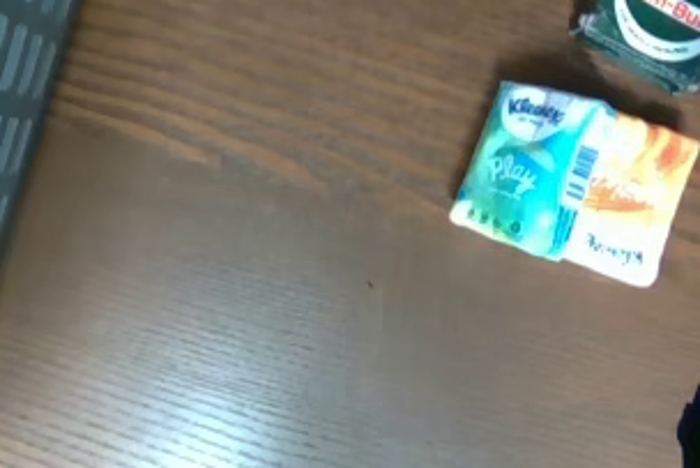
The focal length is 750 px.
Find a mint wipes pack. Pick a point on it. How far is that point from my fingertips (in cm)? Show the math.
Where the fingertips would meet: pixel (307, 420), depth ~ 9.5 cm
Mint wipes pack: pixel (526, 185), depth ~ 34.0 cm
Forward = object depth - fingertip depth = 34.0 - 9.5 = 24.5 cm
Right of the fingertips ~ 9.7 cm
Down from the fingertips ~ -2.0 cm
Straight-line distance = sqrt(forward**2 + right**2 + down**2) = sqrt(24.5**2 + 9.7**2 + (-2.0)**2) = 26.4 cm
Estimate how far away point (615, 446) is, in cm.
37.4
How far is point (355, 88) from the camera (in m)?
0.384
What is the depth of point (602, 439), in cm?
37.5
